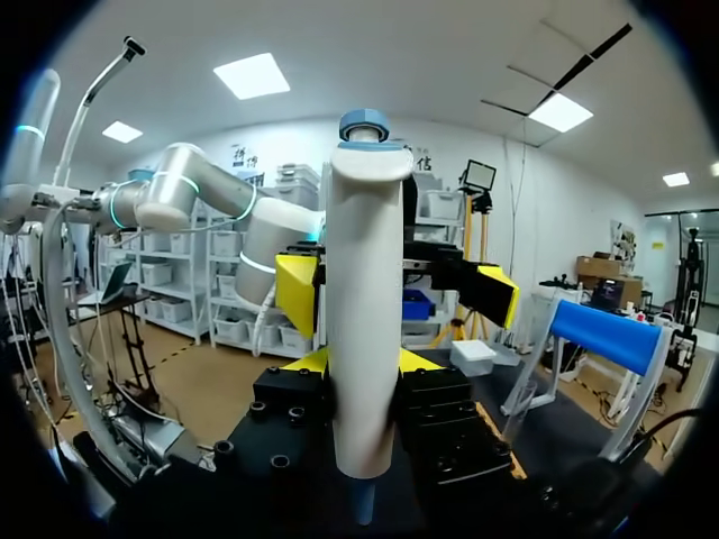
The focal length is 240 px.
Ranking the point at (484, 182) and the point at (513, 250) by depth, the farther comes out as the point at (513, 250).
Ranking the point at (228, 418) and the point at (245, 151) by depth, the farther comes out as the point at (245, 151).
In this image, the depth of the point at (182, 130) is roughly 218 centimeters.
